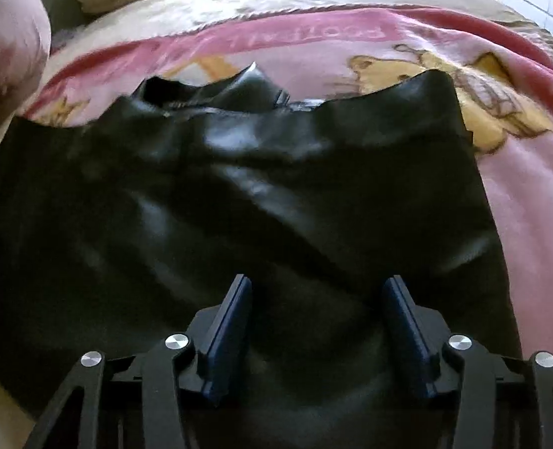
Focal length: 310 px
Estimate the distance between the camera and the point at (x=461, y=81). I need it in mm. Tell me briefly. Somewhere near 243mm.
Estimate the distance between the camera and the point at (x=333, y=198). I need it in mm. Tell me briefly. Somewhere near 143mm.
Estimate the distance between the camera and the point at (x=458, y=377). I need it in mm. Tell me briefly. Somewhere near 59mm.
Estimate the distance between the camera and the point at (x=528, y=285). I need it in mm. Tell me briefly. Somewhere near 120mm.
